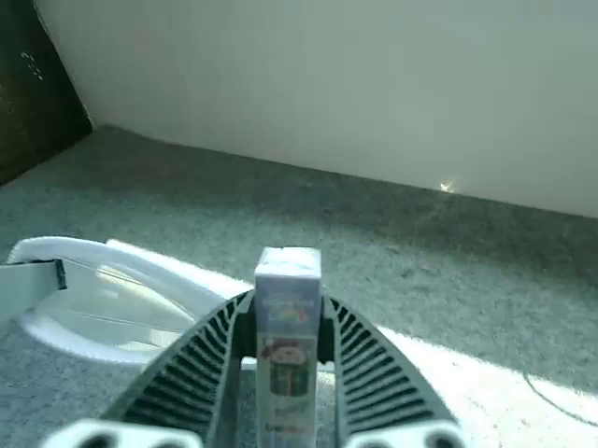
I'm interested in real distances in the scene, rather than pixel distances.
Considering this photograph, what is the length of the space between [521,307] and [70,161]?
2.088 ft

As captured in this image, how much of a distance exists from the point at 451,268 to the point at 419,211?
0.291 feet

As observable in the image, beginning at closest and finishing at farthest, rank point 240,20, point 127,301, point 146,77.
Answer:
point 127,301
point 240,20
point 146,77

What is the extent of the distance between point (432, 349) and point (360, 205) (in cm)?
19.7

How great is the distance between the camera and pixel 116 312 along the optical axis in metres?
0.185

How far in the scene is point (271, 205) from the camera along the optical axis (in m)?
0.501

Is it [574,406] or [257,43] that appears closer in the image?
[574,406]

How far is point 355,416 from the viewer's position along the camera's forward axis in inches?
3.22

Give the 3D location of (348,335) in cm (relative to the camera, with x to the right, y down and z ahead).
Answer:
(1.0, 2.9, 10.8)

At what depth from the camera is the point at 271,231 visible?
0.464 m

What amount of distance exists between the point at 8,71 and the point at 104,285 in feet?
2.004

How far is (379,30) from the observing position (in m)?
0.405

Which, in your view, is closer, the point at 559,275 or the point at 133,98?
the point at 559,275

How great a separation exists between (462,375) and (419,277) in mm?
100

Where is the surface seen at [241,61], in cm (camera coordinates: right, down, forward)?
(-8.1, -19.4, 50.0)

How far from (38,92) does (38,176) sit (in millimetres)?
140

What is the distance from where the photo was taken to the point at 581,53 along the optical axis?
1.128 feet

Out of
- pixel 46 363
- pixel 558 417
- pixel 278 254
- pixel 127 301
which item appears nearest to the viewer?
pixel 278 254

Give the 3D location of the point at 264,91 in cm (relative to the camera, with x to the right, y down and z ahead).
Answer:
(-5.5, -16.2, 51.3)

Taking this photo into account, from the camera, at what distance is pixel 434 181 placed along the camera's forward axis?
1.581ft

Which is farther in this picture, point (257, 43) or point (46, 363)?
point (257, 43)

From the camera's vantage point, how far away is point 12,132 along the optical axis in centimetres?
65.0

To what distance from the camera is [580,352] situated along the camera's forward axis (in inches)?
12.44
